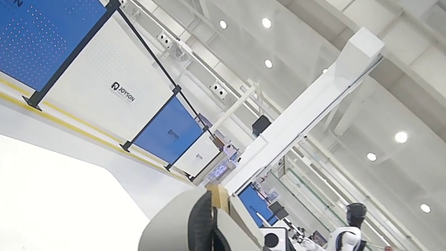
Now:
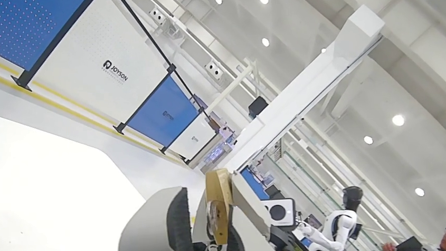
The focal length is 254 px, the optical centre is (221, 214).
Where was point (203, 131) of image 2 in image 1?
[208, 149]
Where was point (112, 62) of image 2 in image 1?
[119, 84]
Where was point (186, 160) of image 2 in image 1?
[190, 177]
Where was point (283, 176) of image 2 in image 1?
[287, 192]
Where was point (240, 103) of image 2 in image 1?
[244, 121]
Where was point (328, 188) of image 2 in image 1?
[332, 205]
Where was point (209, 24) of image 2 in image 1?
[214, 47]
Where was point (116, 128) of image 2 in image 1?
[123, 146]
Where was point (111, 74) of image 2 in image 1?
[118, 95]
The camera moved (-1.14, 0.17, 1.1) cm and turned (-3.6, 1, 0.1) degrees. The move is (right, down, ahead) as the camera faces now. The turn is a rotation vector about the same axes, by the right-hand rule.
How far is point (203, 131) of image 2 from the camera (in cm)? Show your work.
In image 1: (208, 149)
Lens distortion: small
With the camera's turn undone = (208, 149) rotated by (3.6, -1, -0.1) degrees = (203, 132)
Parallax in y = 132 − 131 = 1 px, too small to triangulate
Depth by eye ≈ 514.5 cm
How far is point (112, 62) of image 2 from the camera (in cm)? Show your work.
In image 1: (119, 84)
Lens distortion: small
With the camera's turn undone = (119, 84) rotated by (3.6, -1, -0.1) degrees = (110, 62)
Parallax in x = 110 − 112 = -2 px, too small to triangulate
Depth by eye ≈ 257.6 cm
